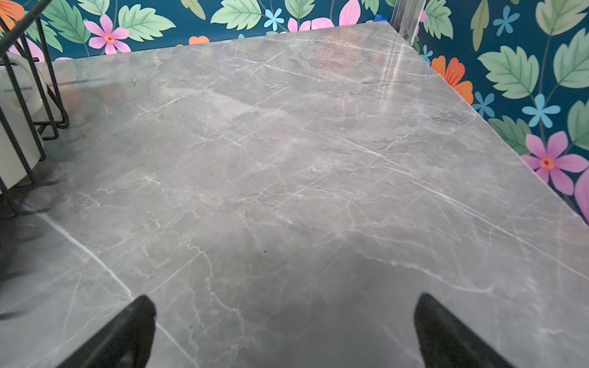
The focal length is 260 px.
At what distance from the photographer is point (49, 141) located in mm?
250

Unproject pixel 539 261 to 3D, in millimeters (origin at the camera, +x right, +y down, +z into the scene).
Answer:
(164, 48, 194)

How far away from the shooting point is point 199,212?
0.686 ft

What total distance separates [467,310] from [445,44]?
0.334 metres

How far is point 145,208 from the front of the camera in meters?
0.210

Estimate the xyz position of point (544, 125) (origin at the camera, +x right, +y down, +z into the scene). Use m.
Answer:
(0.246, -0.055, 0.274)

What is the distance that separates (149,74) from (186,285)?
0.270 m

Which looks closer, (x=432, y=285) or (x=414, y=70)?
(x=432, y=285)

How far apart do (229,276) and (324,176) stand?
4.25 inches

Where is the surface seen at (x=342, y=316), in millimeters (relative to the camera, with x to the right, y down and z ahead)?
(28, 75, 171)

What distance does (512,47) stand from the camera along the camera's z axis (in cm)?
28.7

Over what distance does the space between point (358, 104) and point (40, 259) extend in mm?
307

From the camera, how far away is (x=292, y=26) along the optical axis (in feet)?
1.289

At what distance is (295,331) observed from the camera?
16.5 centimetres

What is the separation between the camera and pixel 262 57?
13.56 inches

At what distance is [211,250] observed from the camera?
192 millimetres

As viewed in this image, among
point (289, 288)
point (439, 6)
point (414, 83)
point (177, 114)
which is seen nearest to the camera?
point (289, 288)

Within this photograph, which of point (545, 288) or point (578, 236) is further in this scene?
point (578, 236)

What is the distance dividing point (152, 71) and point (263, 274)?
0.952 ft

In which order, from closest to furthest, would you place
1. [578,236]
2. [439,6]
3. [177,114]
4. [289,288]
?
[289,288] < [578,236] < [177,114] < [439,6]

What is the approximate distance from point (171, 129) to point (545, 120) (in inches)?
14.80

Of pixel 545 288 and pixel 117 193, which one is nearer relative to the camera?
pixel 545 288

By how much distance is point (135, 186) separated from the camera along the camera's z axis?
8.73 inches
